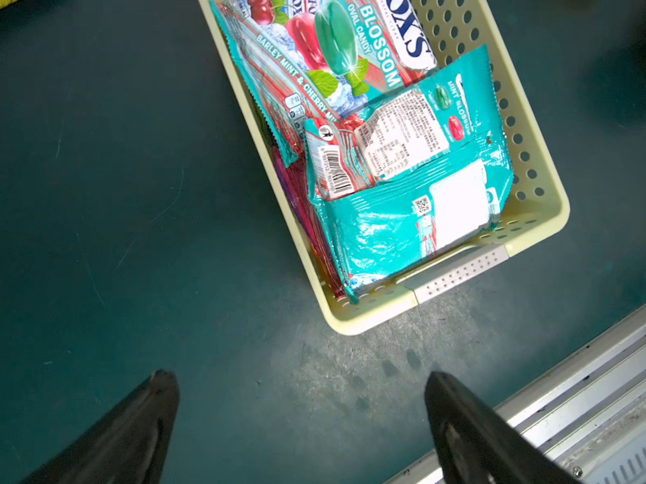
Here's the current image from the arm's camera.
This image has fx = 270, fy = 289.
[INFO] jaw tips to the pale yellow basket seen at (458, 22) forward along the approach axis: 8.7 inches
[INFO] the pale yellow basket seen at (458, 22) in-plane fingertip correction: 5.3 inches to the right; 5.3 inches up
